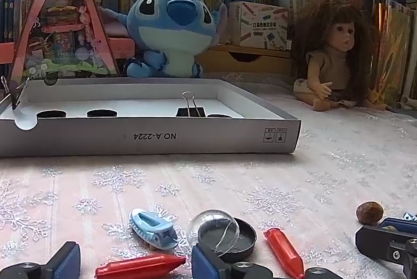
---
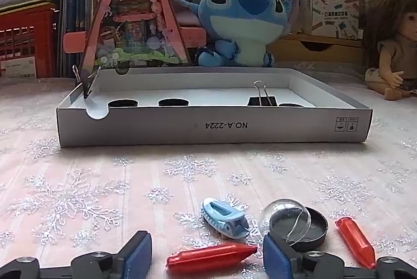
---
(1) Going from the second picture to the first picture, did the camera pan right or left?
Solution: right
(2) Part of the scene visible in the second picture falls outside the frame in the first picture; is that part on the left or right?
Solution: left
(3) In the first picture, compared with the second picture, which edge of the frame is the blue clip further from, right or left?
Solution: right
